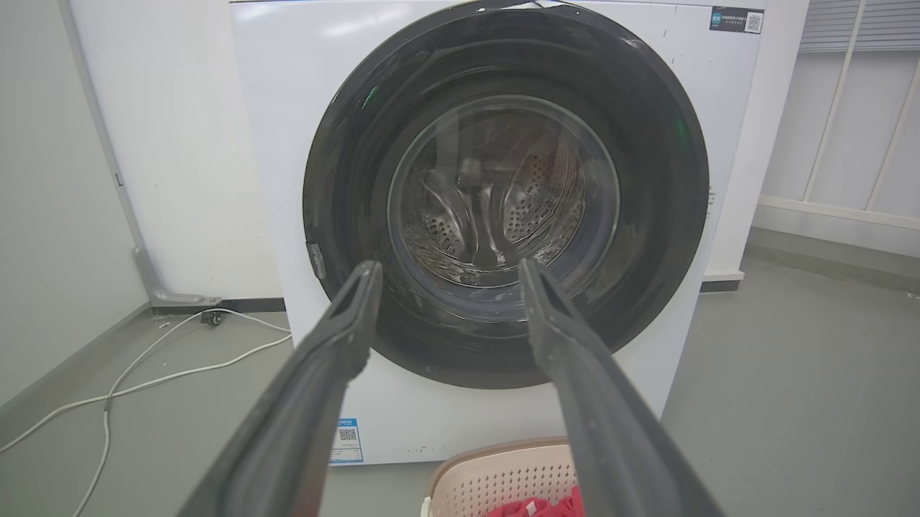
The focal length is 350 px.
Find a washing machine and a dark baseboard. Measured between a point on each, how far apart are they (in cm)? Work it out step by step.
Washing machine: at (490, 131), depth ≈ 44.6 cm
Dark baseboard: at (723, 286), depth ≈ 121.4 cm
Difference in the image plane ≈ 93.7 cm
Depth difference = 121.4 - 44.6 = 76.8 cm
Distance = √(difference in the image plane² + depth difference²) = √(93.7² + 76.8²) = 121.2 cm
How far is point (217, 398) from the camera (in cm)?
81.4
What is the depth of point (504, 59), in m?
0.372
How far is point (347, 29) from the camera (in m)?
0.376
